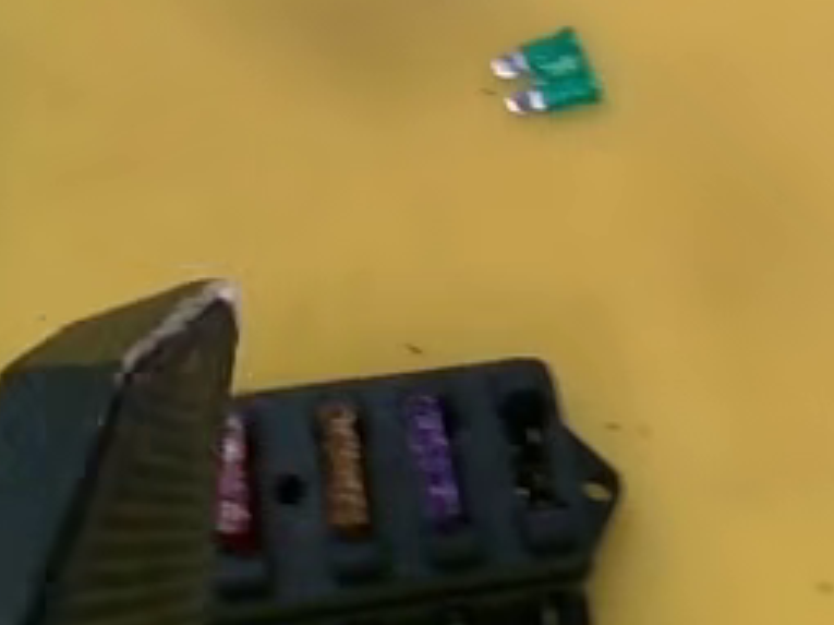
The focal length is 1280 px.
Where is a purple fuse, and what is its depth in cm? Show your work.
Position in the image: (423, 413)
Endpoints: (419, 393), (447, 524)
Apparent size = sqrt((447 - 419)^2 + (524 - 393)^2) = 134 px
True size ≈ 2.2 cm
Depth = focal length * true size / apparent size = 1280 * 2.2 / 134 = 21.0 cm
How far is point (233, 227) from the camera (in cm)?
25.0
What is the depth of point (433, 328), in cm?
24.4
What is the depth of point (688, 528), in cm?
22.7
